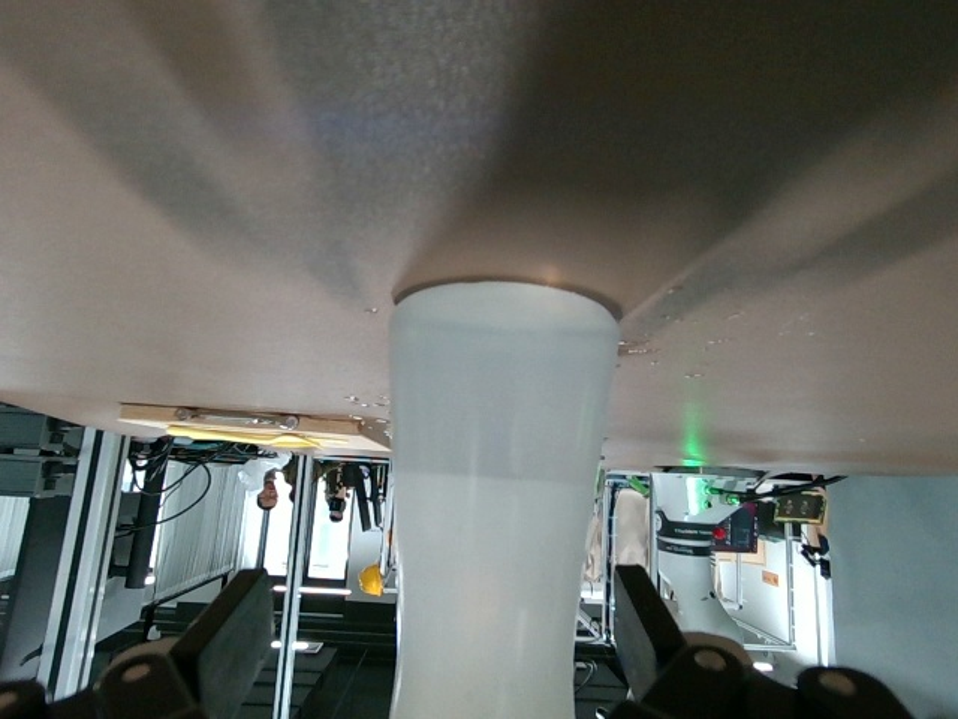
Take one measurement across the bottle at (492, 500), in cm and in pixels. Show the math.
Real size ≈ 5.3 cm
Edges: (395, 500), (592, 500)
Size in pixels = 592 - 395 = 197 px
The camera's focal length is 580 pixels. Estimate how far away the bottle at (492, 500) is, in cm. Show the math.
Depth = focal length * real size / size in pixels = 580 * 5.3 / 197 = 15.6 cm
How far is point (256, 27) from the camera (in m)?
0.070
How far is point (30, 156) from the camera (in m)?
0.103
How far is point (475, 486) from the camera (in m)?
0.144
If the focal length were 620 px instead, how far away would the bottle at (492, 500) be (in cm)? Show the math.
Depth = focal length * real size / size in pixels = 620 * 5.3 / 197 = 16.7 cm
